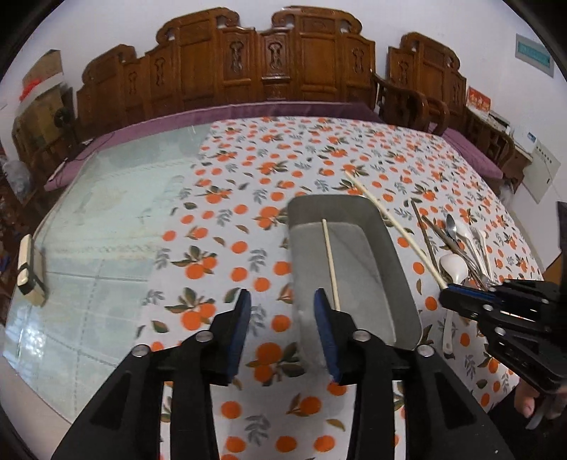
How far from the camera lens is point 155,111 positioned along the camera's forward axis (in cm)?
102.8

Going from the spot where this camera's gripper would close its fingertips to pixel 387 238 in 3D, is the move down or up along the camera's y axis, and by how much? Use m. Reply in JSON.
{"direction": "up", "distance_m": 0.038}

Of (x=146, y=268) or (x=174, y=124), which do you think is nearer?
(x=146, y=268)

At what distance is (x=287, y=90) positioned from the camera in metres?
1.032

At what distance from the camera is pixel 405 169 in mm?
434

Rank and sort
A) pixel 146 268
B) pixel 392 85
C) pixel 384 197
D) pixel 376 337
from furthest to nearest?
1. pixel 392 85
2. pixel 384 197
3. pixel 146 268
4. pixel 376 337

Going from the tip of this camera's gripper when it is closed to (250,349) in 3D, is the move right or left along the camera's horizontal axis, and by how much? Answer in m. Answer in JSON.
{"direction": "left", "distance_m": 0.034}

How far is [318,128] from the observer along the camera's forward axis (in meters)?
0.546

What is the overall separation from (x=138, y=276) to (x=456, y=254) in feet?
1.616

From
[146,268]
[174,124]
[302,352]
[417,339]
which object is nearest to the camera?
[417,339]

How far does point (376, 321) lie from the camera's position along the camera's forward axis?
0.749 feet

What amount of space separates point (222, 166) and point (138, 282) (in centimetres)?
28.0

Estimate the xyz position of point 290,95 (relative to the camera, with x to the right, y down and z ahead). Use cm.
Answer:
(4.4, -83.7, 105.1)

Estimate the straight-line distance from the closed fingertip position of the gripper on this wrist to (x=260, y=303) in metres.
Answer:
0.124

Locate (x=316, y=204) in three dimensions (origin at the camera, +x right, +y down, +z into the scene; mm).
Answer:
(46, -49, 293)

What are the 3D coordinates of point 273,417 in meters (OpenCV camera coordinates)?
(-0.010, 0.177, 0.164)

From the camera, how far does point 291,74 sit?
97.3cm

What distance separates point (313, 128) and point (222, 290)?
499 millimetres

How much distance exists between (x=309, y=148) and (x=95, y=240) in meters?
0.501

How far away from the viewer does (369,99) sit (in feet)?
3.456

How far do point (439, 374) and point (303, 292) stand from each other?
20.7cm

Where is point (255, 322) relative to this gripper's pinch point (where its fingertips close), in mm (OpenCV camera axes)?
(-30, 57, 101)

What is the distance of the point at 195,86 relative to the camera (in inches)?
38.32

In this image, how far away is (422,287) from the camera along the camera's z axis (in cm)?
25.4

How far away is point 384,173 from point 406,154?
6.38 inches

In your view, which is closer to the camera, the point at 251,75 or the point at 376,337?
the point at 376,337
